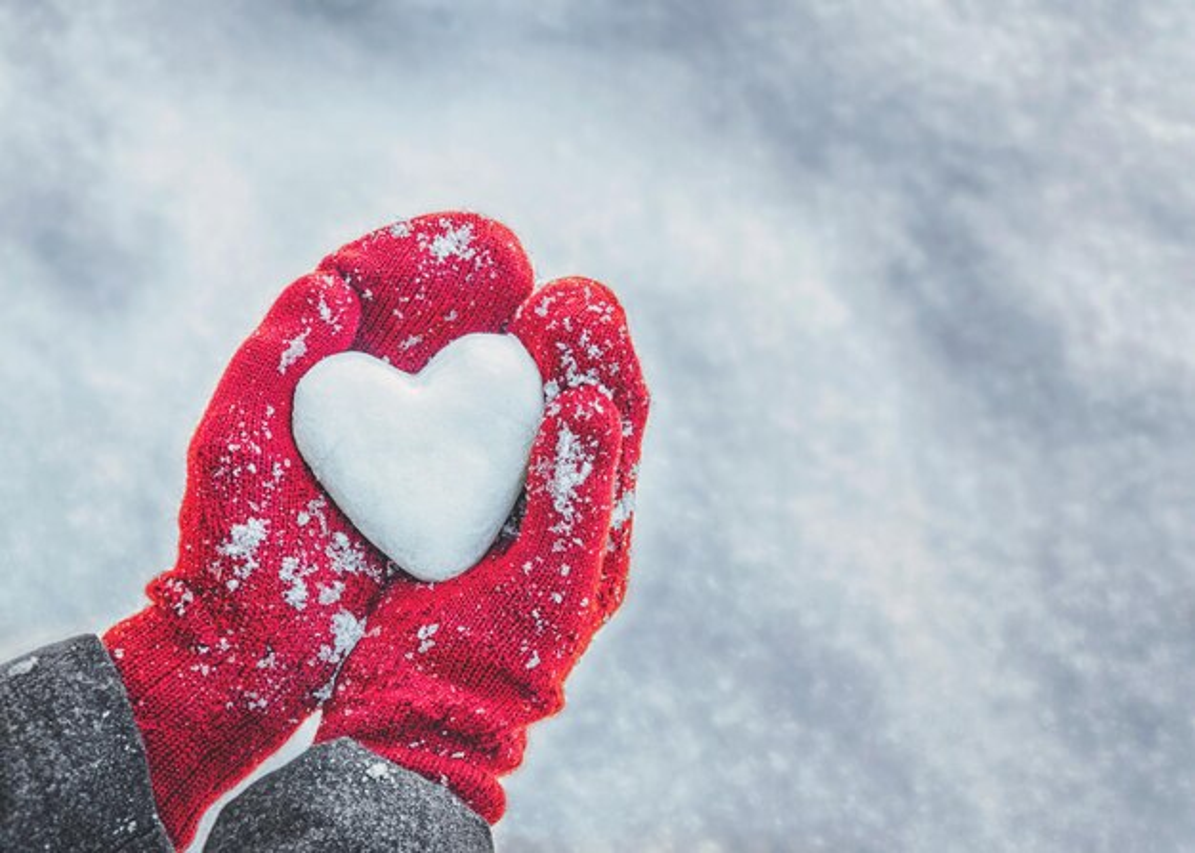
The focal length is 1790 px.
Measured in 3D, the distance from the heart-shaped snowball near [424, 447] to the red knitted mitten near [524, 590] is 67 mm.
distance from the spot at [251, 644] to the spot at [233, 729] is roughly 32 mm
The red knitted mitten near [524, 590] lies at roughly 671 mm from the camera.
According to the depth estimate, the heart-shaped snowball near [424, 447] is 685 mm from the camera.
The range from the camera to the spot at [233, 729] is 669 mm.
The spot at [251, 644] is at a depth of 672 mm.
